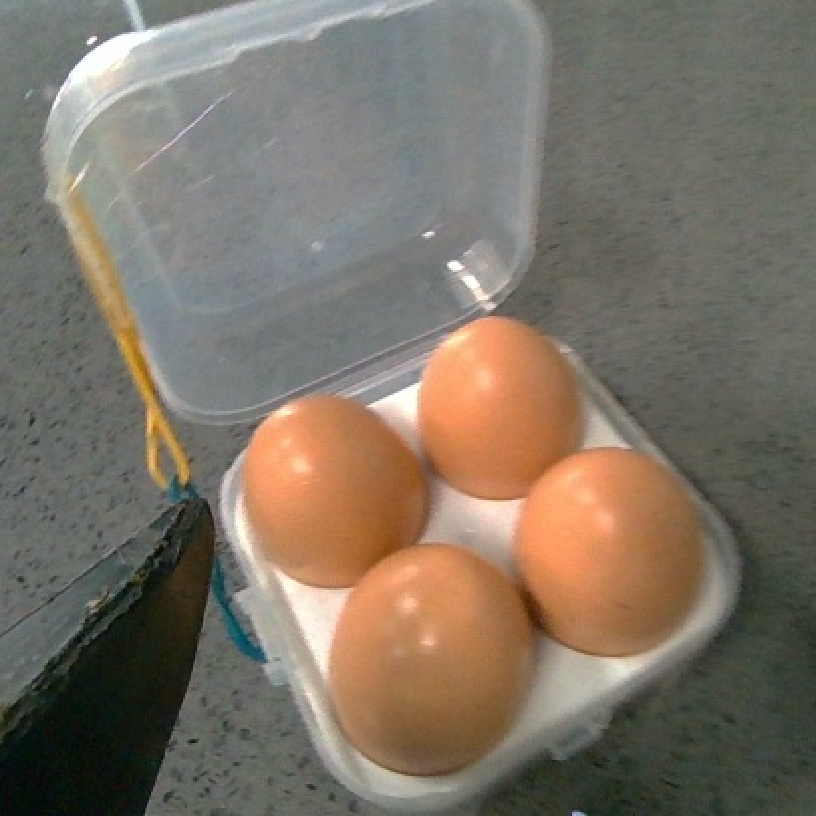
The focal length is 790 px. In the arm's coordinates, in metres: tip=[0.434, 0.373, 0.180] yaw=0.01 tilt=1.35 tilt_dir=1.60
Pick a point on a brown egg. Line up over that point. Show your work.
Brown egg: pixel (427, 654)
Going straight down, the gripper lands at: (521, 764)
Gap right in the picture ~ -0.017 m
Gap up in the picture ~ 0.011 m
Picture right, in the arm's axes = (cos(yaw), sin(yaw)) = (cos(0.01), sin(0.01)) = (1.000, 0.010)
Picture up, in the arm's axes = (-sin(yaw), cos(yaw)) = (-0.010, 1.000)
Move = gap right * picture right + gap up * picture up = -0.017 * (1.000, 0.010) + 0.011 * (-0.010, 1.000) = (-0.017, 0.011) m
Target = tip + move = (0.434, 0.373) + (-0.017, 0.011) = (0.417, 0.384) m
Length of the move = sqrt((-0.017)**2 + 0.011**2) = 0.02025 m
Lined up to begin with (within 0.02 m)? 0.02025 >= 0.02, so no
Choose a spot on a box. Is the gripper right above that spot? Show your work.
Box: pixel (705, 598)
Going straight down, the gripper lands at: (521, 764)
Gap right in the picture ~ 0.042 m
Gap up in the picture ~ 0.033 m
Picture right, in the arm's axes = (cos(yaw), sin(yaw)) = (cos(0.01), sin(0.01)) = (1.000, 0.010)
Picture up, in the arm's axes = (-sin(yaw), cos(yaw)) = (-0.010, 1.000)
Move = gap right * picture right + gap up * picture up = 0.042 * (1.000, 0.010) + 0.033 * (-0.010, 1.000) = (0.042, 0.033) m
Target = tip + move = (0.434, 0.373) + (0.042, 0.033) = (0.476, 0.406) m
Length of the move = sqrt(0.042**2 + 0.033**2) = 0.053 m
Lined up (within 0.02 m)? 0.053 >= 0.02, so no
